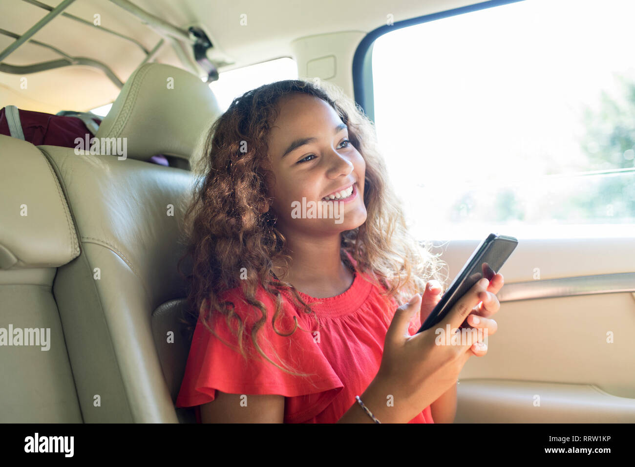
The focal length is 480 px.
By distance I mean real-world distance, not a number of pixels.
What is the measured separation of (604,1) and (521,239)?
76cm

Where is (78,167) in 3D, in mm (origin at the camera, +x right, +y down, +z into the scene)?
(-476, -132, 950)

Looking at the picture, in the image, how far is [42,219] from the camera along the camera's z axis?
0.84m

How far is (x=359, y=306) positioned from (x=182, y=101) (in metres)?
0.68

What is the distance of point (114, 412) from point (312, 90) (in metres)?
0.83

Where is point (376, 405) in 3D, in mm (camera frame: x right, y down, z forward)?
(101, 296, 822)

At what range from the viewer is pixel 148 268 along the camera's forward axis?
979 mm

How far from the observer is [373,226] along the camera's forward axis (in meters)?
1.33

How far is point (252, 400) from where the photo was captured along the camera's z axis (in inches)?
34.2

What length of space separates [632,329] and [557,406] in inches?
12.1

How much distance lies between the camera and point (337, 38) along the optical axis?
1.67 metres

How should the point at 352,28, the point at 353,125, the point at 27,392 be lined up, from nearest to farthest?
the point at 27,392 < the point at 353,125 < the point at 352,28

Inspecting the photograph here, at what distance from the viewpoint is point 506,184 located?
1.61 meters

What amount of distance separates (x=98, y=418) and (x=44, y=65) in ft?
5.43

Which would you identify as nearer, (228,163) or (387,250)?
(228,163)

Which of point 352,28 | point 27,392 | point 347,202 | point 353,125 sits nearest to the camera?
point 27,392

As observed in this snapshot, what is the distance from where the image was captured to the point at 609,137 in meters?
1.58

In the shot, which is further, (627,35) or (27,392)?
(627,35)

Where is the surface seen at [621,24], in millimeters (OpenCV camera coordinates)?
(939, -647, 1473)

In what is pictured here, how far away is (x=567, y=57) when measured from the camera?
157 cm

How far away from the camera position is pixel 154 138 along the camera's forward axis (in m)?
1.18

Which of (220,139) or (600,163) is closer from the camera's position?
(220,139)
